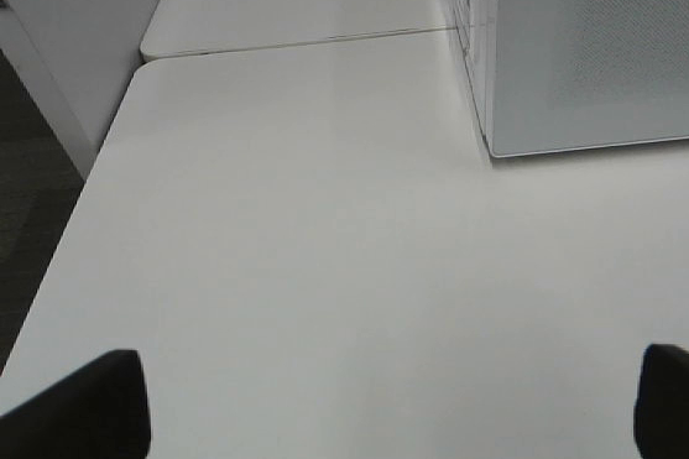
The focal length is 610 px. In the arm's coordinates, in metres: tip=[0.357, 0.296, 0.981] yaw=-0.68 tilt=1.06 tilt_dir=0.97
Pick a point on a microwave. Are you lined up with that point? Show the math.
Microwave: pixel (631, 55)
Spot straight below the gripper: below the picture
Error right in the picture ≈ 0.156 m
Error up in the picture ≈ 0.332 m
Picture right, in the arm's axes = (cos(yaw), sin(yaw)) = (cos(-0.68), sin(-0.68)) = (0.778, -0.629)
Picture up, in the arm's axes = (-sin(yaw), cos(yaw)) = (0.629, 0.778)
Move = error right × picture right + error up × picture up = 0.156 × (0.778, -0.629) + 0.332 × (0.629, 0.778) = (0.330, 0.160) m
New position = tip + move = (0.357, 0.296) + (0.330, 0.160) = (0.687, 0.456) m
Distance to move = √(0.330² + 0.160²) = 0.367 m
Lined up (within 0.02 m)? 0.367 ≥ 0.02, so no
